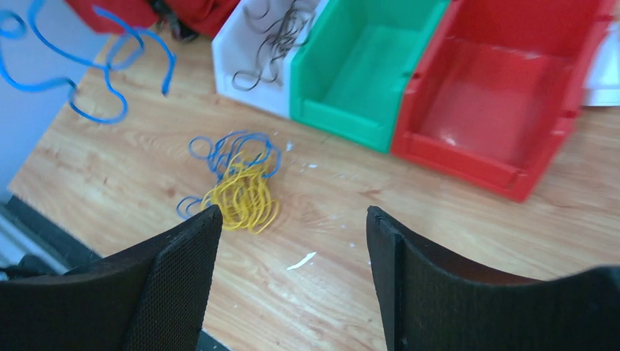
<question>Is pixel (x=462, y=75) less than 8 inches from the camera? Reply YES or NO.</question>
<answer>NO</answer>
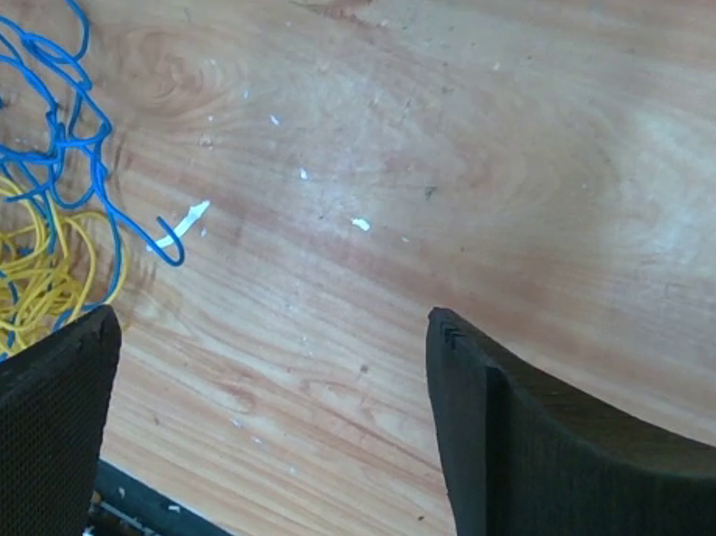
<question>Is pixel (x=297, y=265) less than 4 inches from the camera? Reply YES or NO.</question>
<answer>NO</answer>
